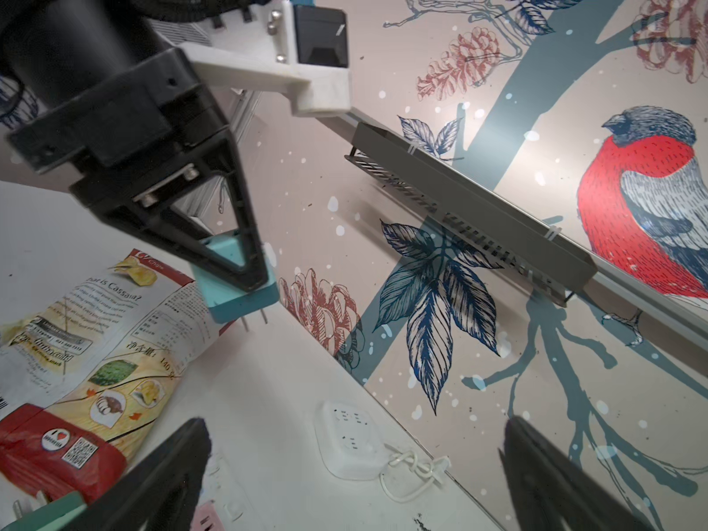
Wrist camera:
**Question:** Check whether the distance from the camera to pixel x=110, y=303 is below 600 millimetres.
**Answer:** yes

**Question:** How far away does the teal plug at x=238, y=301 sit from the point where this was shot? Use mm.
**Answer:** about 173 millimetres

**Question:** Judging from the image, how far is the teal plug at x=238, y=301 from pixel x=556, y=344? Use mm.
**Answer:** about 549 millimetres

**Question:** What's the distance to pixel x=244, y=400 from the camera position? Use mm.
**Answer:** about 404 millimetres

